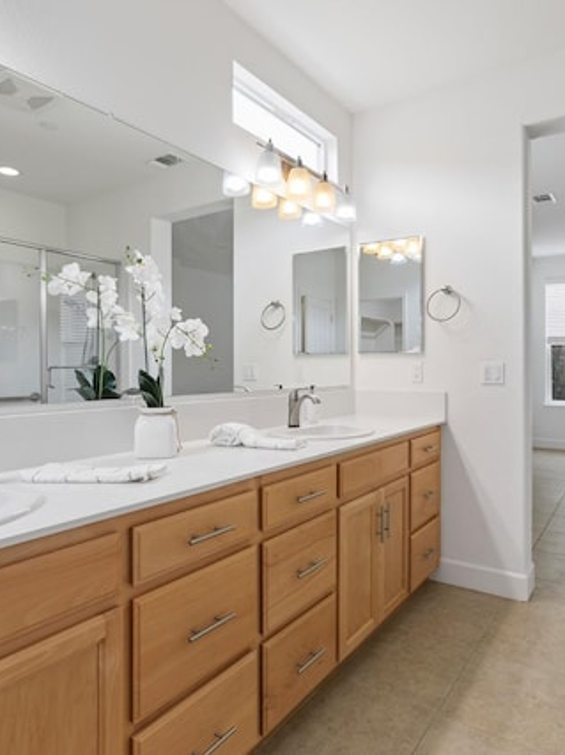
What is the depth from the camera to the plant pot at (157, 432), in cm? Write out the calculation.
Edges: (157, 407), (157, 459)
True size across the line of sight ≈ 16.2 cm
Apparent size = 459 - 407 = 52 px
Focal length ≈ 500 px
Depth = focal length · true size / apparent size = 500 · 16.2 / 52 = 155.8 cm
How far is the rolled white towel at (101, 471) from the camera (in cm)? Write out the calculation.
Edges: (19, 474), (165, 472)
True size across the line of sight ≈ 36.2 cm
Apparent size = √((165 - 19)² + (474 - 472)²) = 146 px
Depth = focal length · true size / apparent size = 500 · 36.2 / 146 = 124.0 cm
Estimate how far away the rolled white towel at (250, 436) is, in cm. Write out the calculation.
Edges: (208, 434), (304, 441)
True size across the line of sight ≈ 34.1 cm
Apparent size = √((304 - 208)² + (441 - 434)²) = 96 px
Depth = focal length · true size / apparent size = 500 · 34.1 / 96 = 177.6 cm
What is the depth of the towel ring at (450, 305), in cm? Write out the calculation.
Edges: (444, 285), (444, 323)
True size across the line of sight ≈ 20.6 cm
Apparent size = 323 - 285 = 38 px
Depth = focal length · true size / apparent size = 500 · 20.6 / 38 = 271.1 cm
